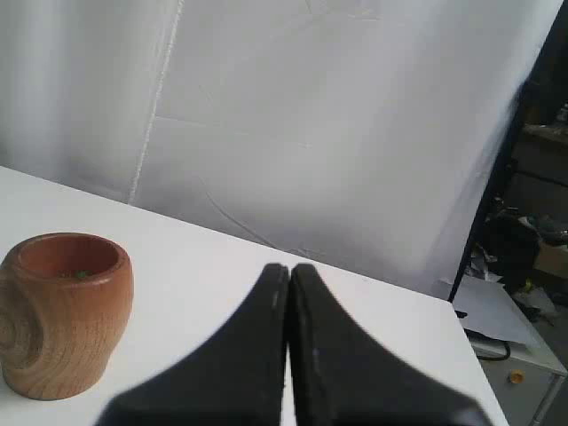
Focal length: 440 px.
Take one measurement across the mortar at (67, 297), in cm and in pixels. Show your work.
Physical size ≈ 13.2 cm
Endpoints: (67, 232), (67, 398)
Size in the image = 398 - 232 = 166 px
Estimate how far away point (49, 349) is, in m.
0.32
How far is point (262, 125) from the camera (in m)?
0.78
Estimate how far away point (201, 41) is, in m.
0.76
